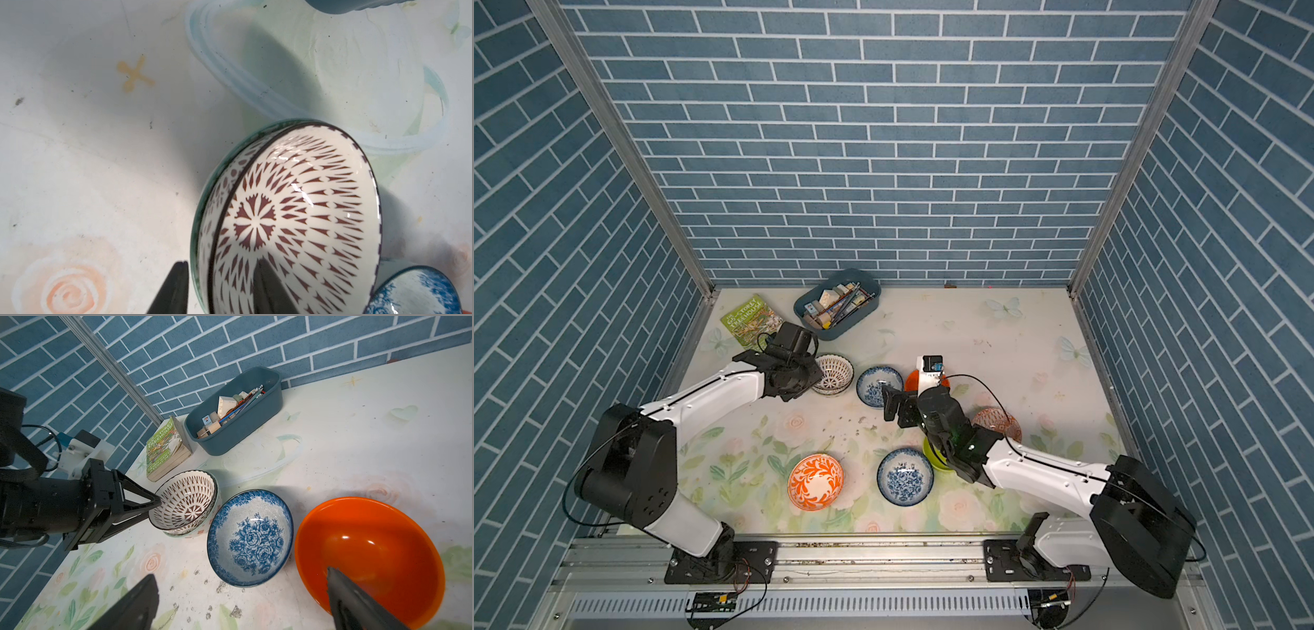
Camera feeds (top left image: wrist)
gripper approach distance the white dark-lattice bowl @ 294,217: 6 centimeters
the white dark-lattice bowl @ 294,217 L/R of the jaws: right
